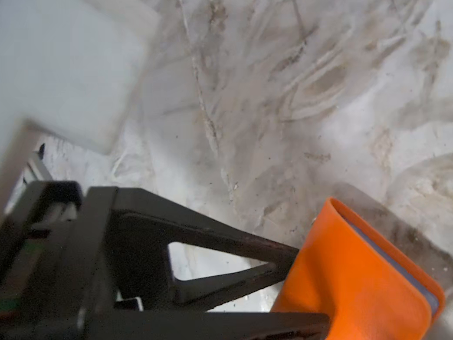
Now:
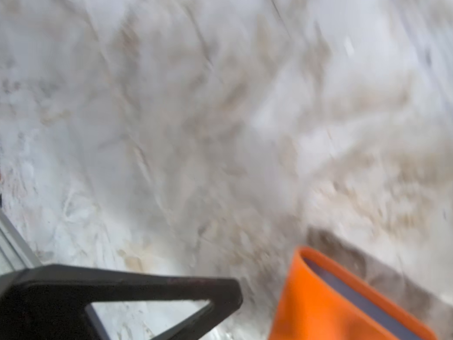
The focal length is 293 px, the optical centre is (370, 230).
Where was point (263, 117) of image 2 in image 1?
[359, 105]
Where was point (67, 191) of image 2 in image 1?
[119, 152]
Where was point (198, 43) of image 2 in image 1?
[295, 23]
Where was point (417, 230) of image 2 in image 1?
out of view
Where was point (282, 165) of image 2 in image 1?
[374, 156]
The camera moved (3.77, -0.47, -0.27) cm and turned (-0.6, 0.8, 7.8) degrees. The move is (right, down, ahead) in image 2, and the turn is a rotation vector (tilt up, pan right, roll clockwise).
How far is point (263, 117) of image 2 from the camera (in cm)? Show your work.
Match in image 1: (359, 105)
Lens distortion: small, but non-square pixels can throw off triangulation
Depth ≈ 14.4 cm
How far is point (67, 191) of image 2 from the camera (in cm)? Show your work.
Match in image 1: (119, 152)
Lens distortion: small, but non-square pixels can throw off triangulation
Depth ≈ 27.8 cm
